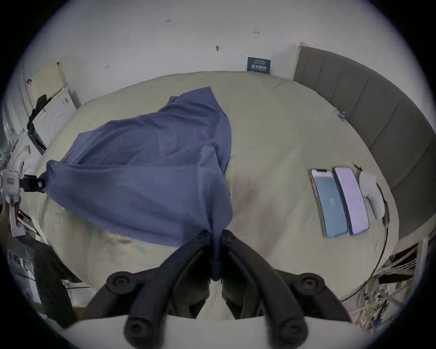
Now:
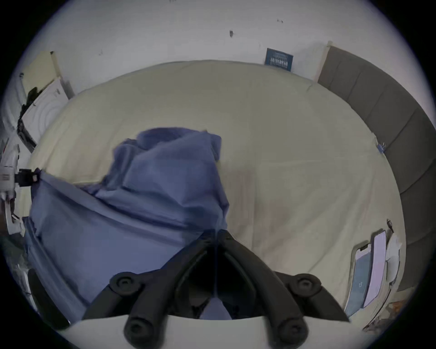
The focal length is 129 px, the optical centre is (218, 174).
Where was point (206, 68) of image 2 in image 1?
[198, 78]
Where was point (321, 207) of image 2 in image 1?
[268, 140]
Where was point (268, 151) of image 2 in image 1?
[233, 117]
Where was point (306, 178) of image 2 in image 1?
[257, 127]
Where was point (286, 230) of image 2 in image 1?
[242, 148]
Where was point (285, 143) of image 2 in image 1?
[245, 114]
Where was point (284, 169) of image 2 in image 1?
[242, 124]
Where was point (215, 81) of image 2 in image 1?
[204, 86]
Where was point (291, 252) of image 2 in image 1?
[247, 158]
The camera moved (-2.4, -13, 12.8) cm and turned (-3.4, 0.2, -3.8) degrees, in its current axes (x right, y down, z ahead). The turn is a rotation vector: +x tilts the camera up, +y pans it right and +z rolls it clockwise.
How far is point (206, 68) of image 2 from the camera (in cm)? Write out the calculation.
In image 1: (198, 78)
Lens distortion: too large to triangulate
Estimated depth: about 41.9 cm
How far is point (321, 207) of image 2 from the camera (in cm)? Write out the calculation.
In image 1: (268, 140)
Lens distortion: too large to triangulate
Estimated depth: about 13.7 cm
